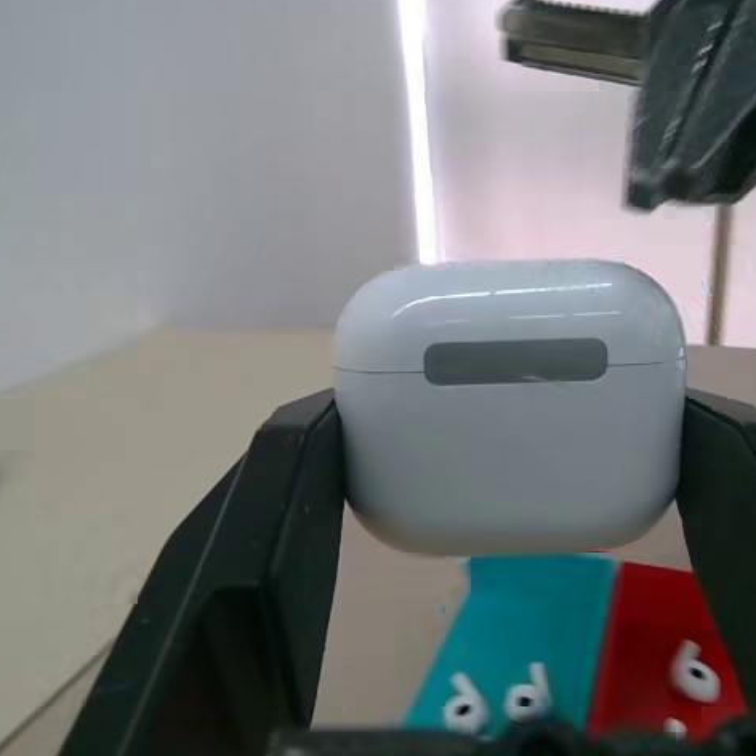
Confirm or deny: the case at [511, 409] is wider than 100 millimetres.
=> No
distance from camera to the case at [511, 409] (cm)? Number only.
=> 8.7
